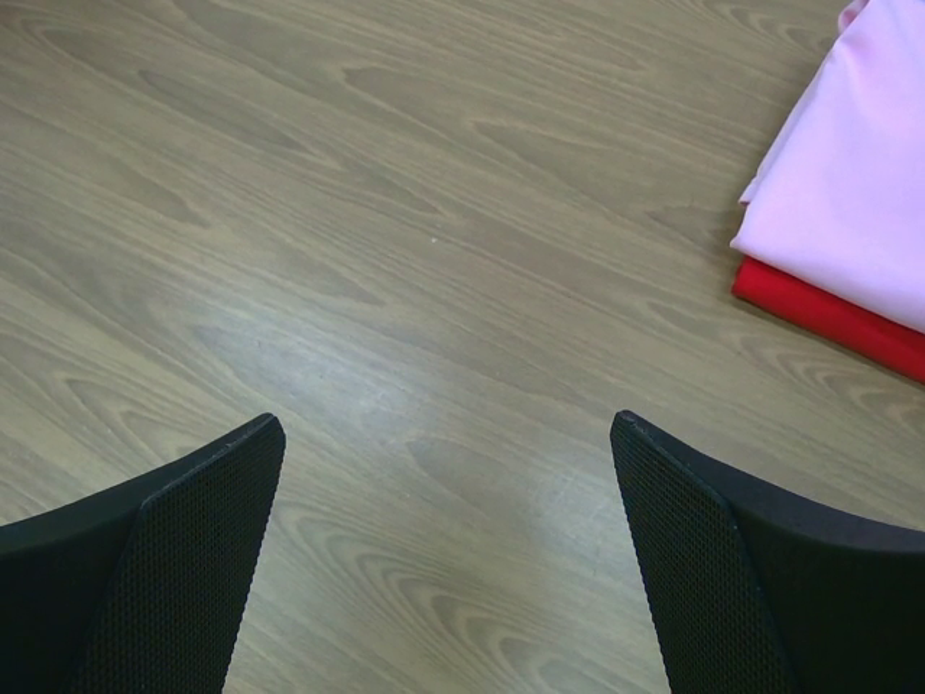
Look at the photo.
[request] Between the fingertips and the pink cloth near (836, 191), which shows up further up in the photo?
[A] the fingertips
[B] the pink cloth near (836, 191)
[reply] B
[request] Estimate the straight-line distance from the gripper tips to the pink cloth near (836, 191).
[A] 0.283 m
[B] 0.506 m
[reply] A
